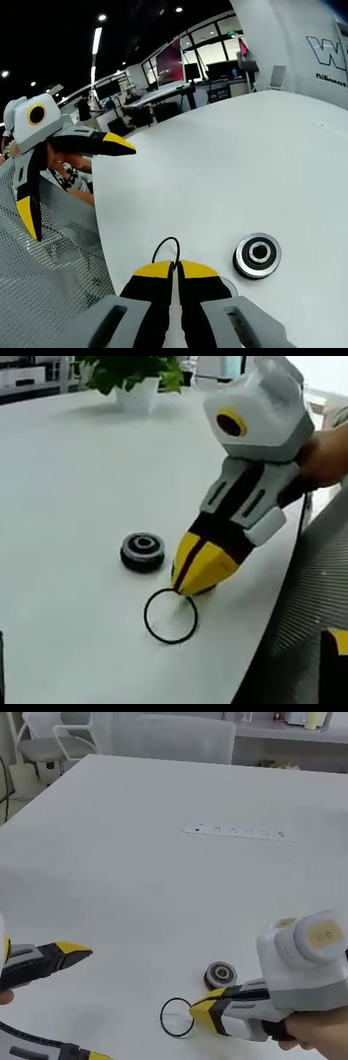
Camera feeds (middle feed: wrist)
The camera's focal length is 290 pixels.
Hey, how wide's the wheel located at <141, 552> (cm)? 4.3 cm
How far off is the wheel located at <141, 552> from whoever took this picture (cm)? 27.1 cm
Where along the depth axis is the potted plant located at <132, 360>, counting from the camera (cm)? 81.6 cm
